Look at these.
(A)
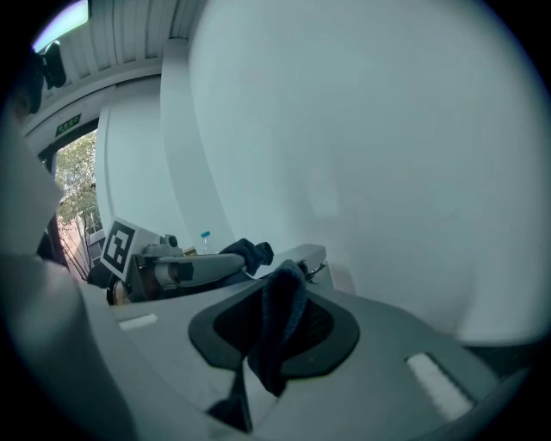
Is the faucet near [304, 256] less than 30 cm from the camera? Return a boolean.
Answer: true
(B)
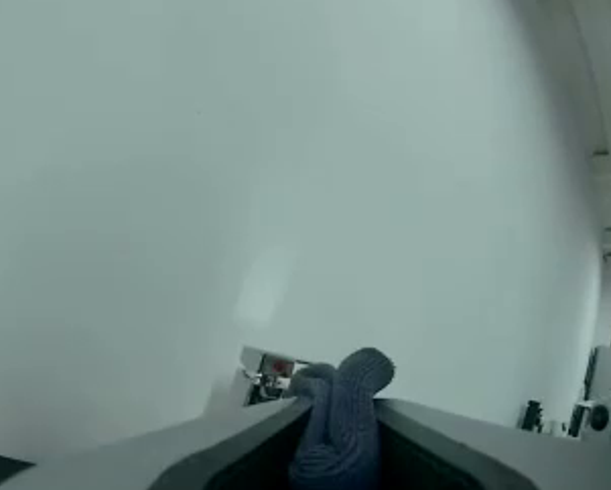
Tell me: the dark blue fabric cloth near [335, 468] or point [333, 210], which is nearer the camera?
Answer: dark blue fabric cloth near [335, 468]
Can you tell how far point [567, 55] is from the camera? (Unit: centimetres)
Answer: 139.9
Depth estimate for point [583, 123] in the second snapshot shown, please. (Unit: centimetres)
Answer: 183.4
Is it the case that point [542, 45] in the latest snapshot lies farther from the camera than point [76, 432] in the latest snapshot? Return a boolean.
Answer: true
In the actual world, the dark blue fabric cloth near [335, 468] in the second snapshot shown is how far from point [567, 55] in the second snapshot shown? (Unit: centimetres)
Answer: 249.4
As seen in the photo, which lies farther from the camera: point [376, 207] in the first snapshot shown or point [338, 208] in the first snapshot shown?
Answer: point [338, 208] in the first snapshot shown
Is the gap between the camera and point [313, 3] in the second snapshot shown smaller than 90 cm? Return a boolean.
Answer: true
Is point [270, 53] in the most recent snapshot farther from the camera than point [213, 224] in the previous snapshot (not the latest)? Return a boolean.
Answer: false
